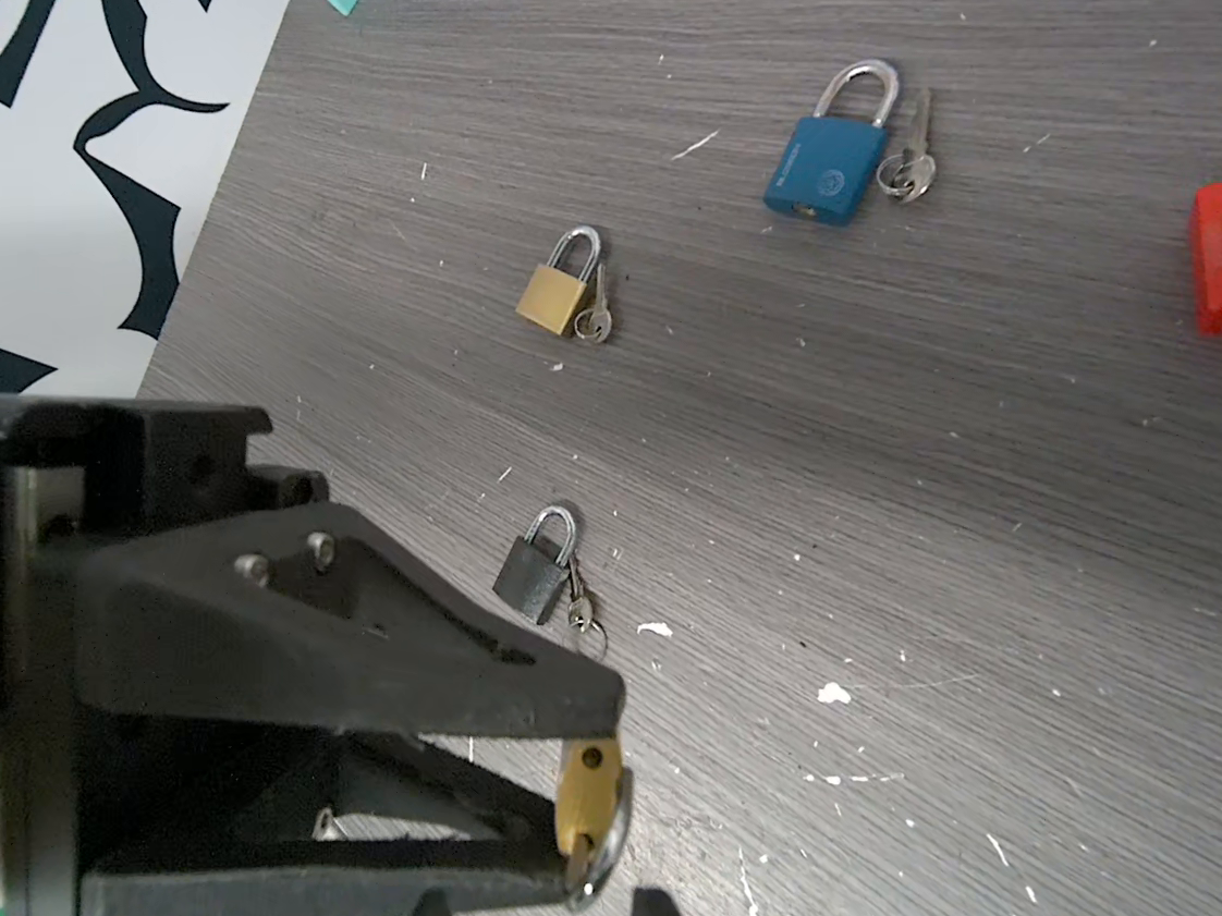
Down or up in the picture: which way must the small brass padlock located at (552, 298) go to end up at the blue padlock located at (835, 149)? up
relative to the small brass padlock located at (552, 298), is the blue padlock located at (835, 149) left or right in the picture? right
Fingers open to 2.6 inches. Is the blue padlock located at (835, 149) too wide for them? no
